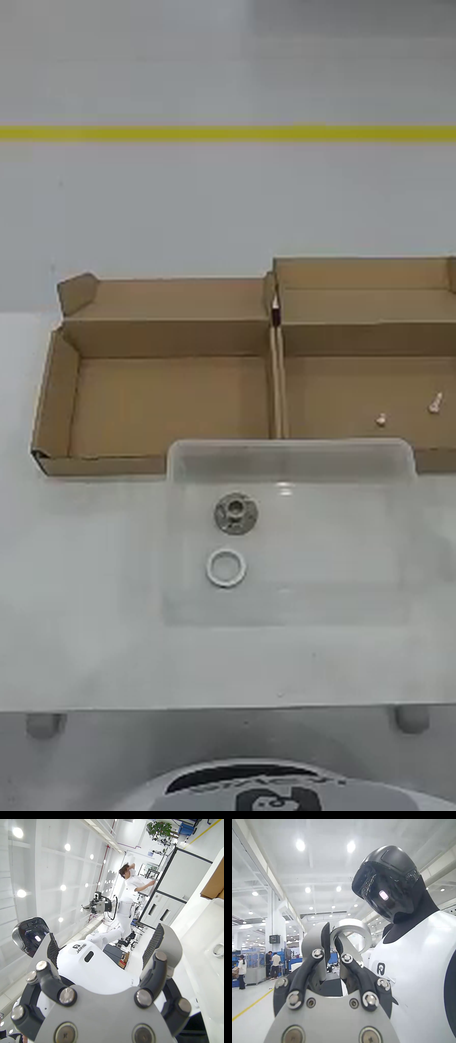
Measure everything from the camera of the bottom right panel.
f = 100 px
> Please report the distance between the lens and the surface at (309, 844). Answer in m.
The camera is 3.128 m from the surface at (309, 844).
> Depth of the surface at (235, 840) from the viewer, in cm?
Its depth is about 228.5 cm.
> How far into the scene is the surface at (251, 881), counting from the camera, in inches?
Close to 150.9 in.
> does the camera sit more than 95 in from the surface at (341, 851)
yes
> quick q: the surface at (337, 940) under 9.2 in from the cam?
yes
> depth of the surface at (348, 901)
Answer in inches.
About 267.6 in.
